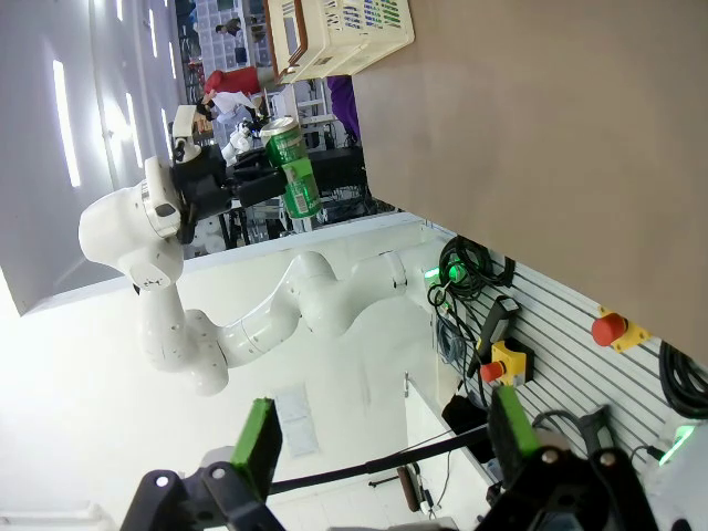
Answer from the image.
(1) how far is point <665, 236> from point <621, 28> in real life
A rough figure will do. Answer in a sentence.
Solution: Measured point to point, point <621, 28> and point <665, 236> are 8 inches apart.
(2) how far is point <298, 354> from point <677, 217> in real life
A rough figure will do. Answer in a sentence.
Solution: Measured point to point, point <677, 217> and point <298, 354> are 44 inches apart.
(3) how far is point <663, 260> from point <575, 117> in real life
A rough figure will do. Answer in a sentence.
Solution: Measured point to point, point <575, 117> and point <663, 260> are 7 inches apart.
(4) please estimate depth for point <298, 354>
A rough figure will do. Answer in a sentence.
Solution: Judging by eye, point <298, 354> is 49 inches from the camera.
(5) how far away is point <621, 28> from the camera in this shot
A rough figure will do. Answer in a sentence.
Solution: Point <621, 28> appears at a camera distance of 10 inches.
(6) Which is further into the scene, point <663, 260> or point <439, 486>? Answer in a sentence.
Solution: Comparing point <663, 260> with point <439, 486>, the object at greater depth is point <439, 486>.
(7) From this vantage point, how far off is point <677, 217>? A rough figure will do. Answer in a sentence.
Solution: The distance between the lens and point <677, 217> is 10 inches.
